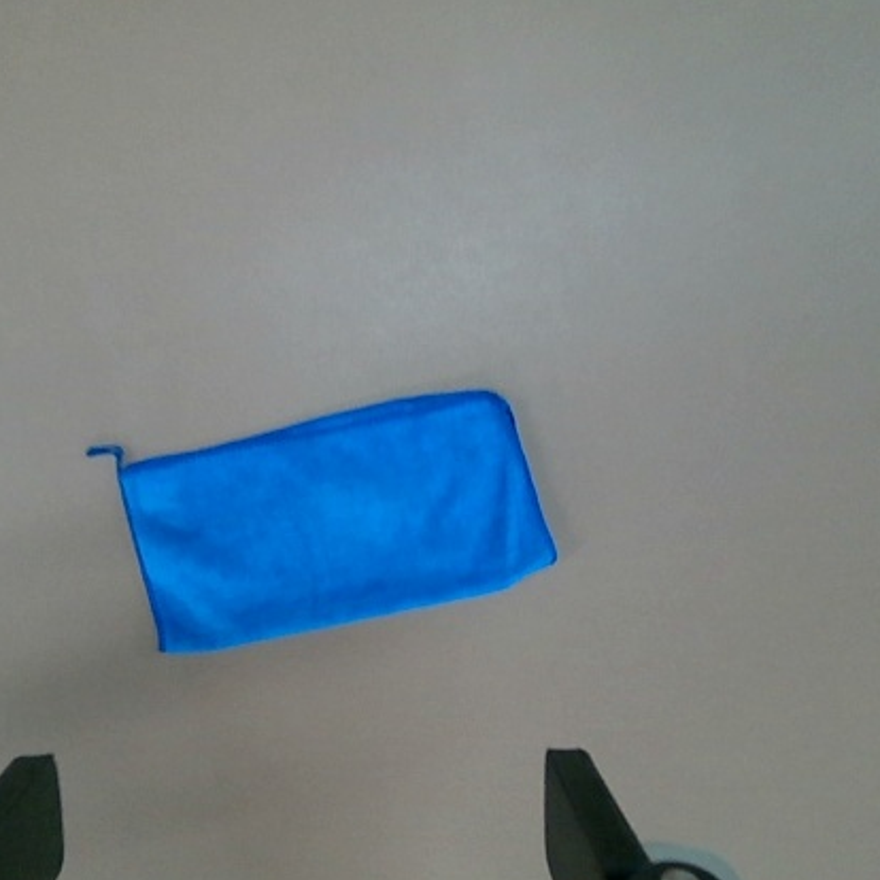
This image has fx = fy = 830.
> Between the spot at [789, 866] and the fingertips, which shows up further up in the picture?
The fingertips are further up in the picture.
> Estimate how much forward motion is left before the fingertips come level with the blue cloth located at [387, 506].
17.2 in in the pointing direction.
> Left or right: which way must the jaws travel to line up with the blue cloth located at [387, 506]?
Right, that's it.
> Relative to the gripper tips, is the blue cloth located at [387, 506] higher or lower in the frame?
The blue cloth located at [387, 506] is higher in the frame.
